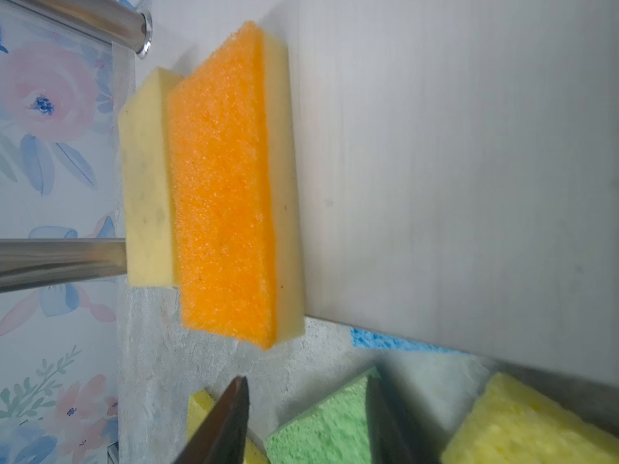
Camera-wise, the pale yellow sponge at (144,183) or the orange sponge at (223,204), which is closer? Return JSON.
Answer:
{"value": "orange sponge"}
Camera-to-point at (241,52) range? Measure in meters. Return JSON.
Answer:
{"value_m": 0.105}
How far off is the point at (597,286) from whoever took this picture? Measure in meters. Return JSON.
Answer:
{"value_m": 0.061}
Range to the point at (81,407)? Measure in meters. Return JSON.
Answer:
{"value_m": 0.491}
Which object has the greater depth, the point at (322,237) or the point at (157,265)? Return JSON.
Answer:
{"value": "point at (157,265)"}
